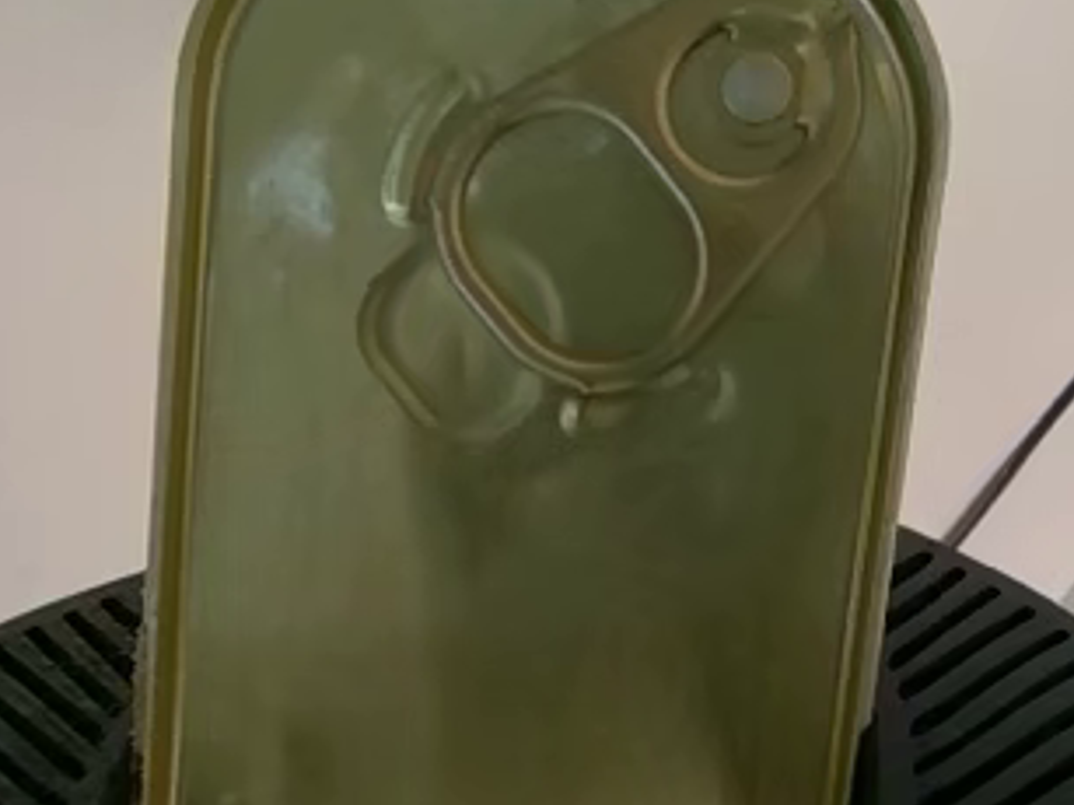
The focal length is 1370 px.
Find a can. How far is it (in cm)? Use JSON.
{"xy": [554, 183], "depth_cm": 9.6}
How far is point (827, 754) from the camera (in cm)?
9.9
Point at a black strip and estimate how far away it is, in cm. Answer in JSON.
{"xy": [1012, 463], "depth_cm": 75.4}
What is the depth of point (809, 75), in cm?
9.4
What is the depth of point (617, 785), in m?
0.10
